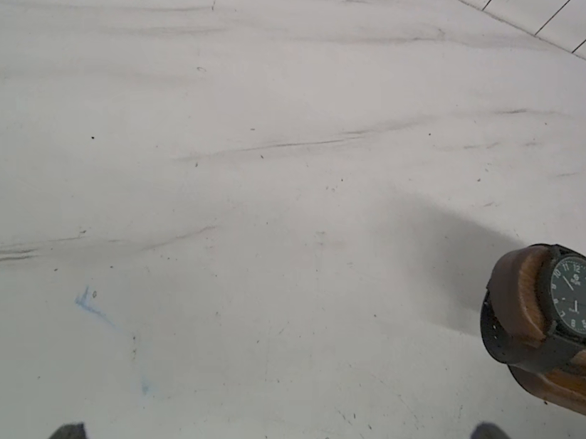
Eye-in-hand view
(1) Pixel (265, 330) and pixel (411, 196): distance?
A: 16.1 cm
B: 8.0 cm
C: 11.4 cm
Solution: A: 16.1 cm
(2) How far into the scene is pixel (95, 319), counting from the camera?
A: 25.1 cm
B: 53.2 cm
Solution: A: 25.1 cm
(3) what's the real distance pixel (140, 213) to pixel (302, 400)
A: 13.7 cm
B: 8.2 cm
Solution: A: 13.7 cm
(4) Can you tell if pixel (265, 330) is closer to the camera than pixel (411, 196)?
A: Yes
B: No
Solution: A: Yes
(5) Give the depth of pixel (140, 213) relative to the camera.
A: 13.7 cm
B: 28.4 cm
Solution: B: 28.4 cm
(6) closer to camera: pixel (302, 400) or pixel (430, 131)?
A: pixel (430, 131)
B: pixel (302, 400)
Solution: B: pixel (302, 400)
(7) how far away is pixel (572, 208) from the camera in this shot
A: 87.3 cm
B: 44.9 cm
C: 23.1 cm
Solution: B: 44.9 cm
